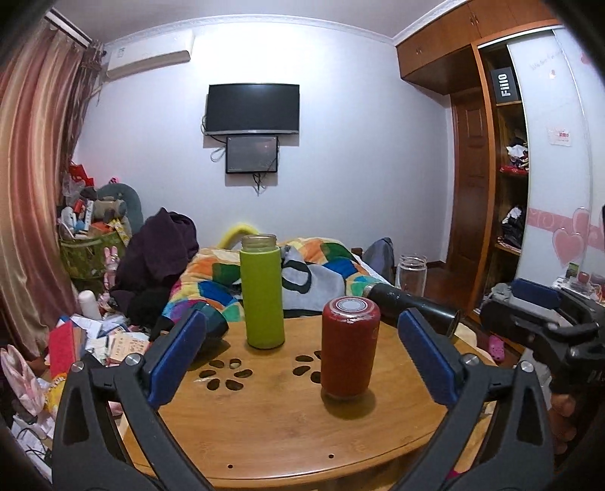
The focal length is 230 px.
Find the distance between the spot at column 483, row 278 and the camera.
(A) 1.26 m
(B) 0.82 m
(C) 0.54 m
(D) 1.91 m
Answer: (A) 1.26 m
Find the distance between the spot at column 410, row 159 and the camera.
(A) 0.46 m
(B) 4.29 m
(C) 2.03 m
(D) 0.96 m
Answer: (C) 2.03 m
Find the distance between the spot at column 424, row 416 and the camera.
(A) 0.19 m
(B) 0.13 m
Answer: (A) 0.19 m
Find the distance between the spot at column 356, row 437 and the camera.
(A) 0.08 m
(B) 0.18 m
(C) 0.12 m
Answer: (B) 0.18 m
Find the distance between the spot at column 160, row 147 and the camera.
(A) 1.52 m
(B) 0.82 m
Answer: (A) 1.52 m
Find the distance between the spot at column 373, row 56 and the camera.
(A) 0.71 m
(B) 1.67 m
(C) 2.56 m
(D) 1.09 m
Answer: (B) 1.67 m
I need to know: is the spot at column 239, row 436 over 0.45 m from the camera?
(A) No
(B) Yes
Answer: (A) No
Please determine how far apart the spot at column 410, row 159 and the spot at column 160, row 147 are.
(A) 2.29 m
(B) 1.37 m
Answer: (A) 2.29 m
